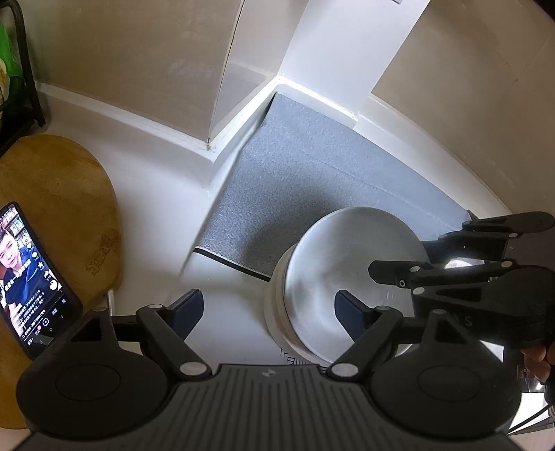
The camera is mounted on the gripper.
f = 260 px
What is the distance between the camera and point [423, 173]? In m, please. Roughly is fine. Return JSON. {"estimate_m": 0.47}
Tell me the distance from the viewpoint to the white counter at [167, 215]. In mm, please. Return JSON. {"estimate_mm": 258}
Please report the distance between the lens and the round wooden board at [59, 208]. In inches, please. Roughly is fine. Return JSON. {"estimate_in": 8}
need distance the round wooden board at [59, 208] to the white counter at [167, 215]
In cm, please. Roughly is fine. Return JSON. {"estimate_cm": 12}
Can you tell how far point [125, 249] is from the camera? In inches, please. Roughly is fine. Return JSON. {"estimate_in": 9}
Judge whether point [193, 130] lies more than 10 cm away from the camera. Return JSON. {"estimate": true}
